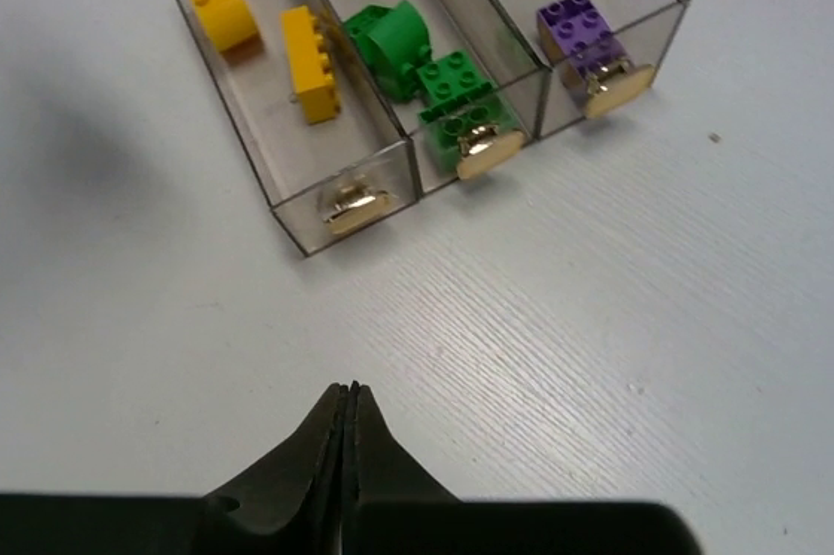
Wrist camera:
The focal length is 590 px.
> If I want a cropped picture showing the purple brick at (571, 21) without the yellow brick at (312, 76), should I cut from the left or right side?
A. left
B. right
A
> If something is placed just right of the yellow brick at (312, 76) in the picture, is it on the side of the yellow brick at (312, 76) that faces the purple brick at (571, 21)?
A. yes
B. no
A
